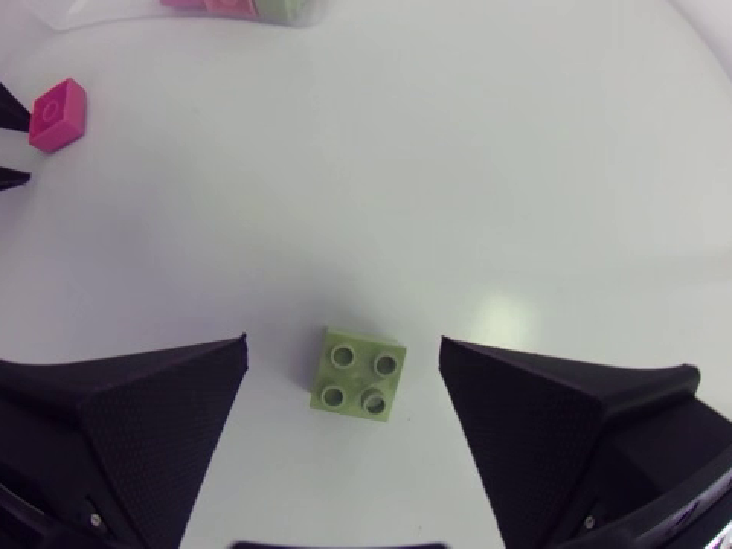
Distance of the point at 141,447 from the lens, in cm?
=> 5.3
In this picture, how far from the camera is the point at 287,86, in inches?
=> 5.9
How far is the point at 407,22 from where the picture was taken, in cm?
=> 15.8
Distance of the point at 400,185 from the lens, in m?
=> 0.152
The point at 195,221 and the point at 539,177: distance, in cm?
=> 17.1
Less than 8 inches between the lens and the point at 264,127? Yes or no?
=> Yes
